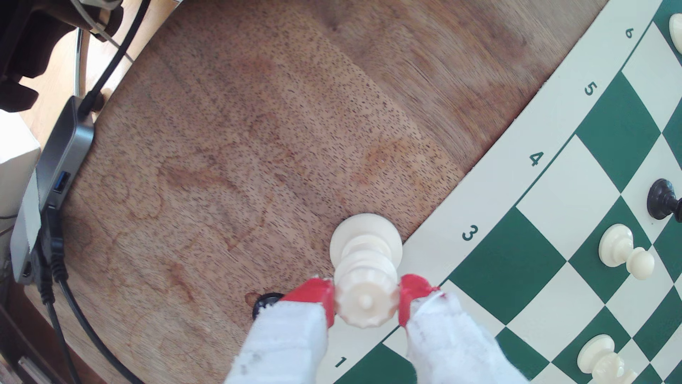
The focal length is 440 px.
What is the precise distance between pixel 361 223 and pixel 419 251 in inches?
0.98

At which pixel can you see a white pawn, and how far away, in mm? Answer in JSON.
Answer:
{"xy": [623, 251], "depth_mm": 149}

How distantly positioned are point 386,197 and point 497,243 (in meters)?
0.046

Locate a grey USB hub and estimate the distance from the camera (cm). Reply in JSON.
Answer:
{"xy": [48, 192], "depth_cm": 14.3}

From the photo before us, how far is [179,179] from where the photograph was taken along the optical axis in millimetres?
152

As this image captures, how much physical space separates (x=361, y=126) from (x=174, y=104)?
0.069 metres

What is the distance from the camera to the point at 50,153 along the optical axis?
0.483 ft

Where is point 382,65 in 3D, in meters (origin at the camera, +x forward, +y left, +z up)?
(0.141, -0.008, 0.045)

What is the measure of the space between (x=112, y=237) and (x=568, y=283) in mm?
194

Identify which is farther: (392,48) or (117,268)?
(117,268)

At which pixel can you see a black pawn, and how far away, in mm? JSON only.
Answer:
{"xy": [664, 201], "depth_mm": 145}

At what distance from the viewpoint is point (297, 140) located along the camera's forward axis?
0.486ft

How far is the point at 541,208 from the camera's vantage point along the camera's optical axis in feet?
0.503

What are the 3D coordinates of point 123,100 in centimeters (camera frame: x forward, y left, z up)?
(14.4, 9.2, 3.9)

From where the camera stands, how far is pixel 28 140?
0.867m

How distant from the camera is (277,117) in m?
0.146

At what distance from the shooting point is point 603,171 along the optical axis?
0.491ft

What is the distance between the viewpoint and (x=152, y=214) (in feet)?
0.512

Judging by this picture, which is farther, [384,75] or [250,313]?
[250,313]

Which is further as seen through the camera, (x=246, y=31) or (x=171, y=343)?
(x=171, y=343)
